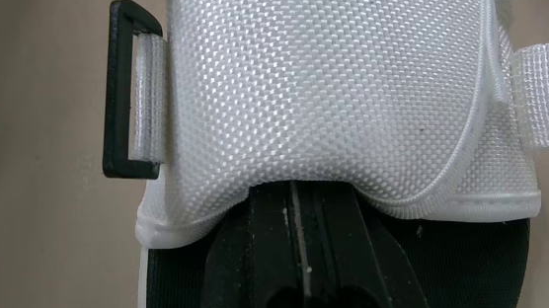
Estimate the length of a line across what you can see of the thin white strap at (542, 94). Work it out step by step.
Real size ≈ 2.6 cm
Edge pixels: (542, 44), (542, 146)
Size in pixels = 146 - 44 = 102 px
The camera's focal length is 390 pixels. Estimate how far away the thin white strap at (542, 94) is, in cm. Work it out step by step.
Depth = focal length * real size / size in pixels = 390 * 2.6 / 102 = 9.9 cm
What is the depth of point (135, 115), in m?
0.072
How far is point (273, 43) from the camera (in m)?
0.070
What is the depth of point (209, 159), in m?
0.070
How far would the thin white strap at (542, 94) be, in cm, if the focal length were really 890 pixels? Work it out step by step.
Depth = focal length * real size / size in pixels = 890 * 2.6 / 102 = 22.7 cm
